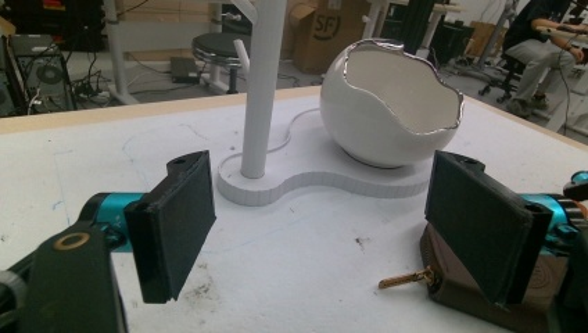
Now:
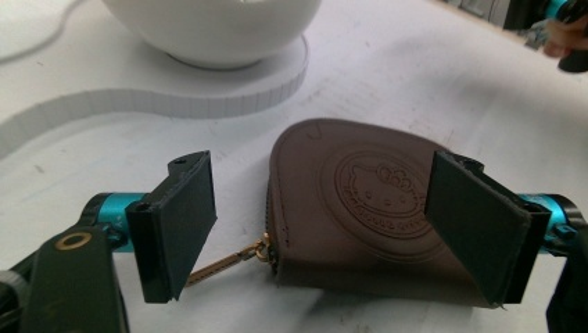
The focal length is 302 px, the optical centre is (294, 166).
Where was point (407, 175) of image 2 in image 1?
hidden
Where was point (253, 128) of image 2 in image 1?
[402, 207]
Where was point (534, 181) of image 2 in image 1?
out of view
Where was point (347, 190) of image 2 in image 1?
hidden
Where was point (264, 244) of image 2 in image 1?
[430, 272]
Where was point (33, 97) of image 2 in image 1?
[288, 172]
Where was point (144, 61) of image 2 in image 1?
[337, 158]
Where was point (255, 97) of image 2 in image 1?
[405, 188]
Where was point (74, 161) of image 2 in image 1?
[306, 209]
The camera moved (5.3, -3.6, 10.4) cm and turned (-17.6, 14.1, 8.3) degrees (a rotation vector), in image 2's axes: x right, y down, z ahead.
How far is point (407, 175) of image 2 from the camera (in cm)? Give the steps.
Match in image 1: hidden, so can't triangulate
Estimated depth ~ 14.9 cm
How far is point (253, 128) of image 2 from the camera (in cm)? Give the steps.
Match in image 1: (402, 207)
Lens distortion: small
Corrected for the turn = (402, 207) rotated by (17.6, -14.1, -8.3) degrees = (322, 103)
Disparity in x = 322 - 253 = 69 px
Pixels from centre = 322 - 294 = 28 px
Depth = (focal length * move right - pixels from centre * move ahead) / disparity = (302 * 5.3 - 28 * 10.4) / 69 = (1600.6 - 291.2) / 69 = 1309.4 / 69 = 19.0 cm
